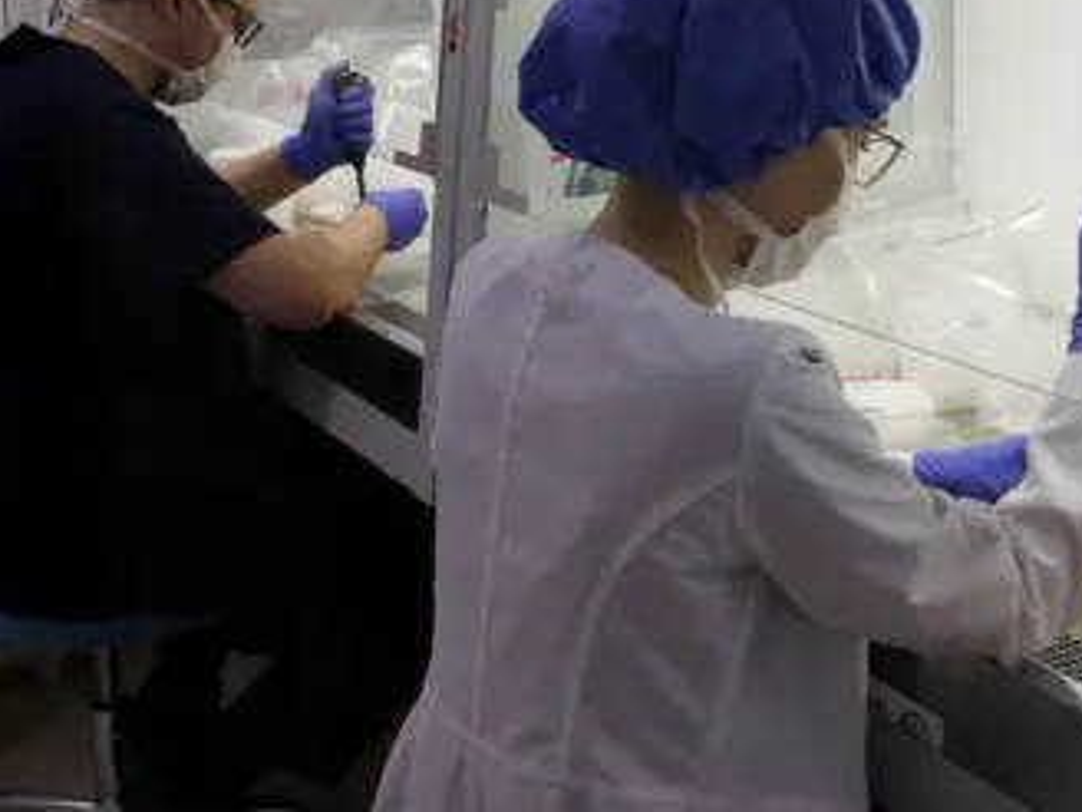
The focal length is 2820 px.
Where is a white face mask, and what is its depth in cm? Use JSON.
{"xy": [770, 242], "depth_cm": 204.0}
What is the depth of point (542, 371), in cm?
199.1
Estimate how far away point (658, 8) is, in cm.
192.5
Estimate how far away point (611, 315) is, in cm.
196.0
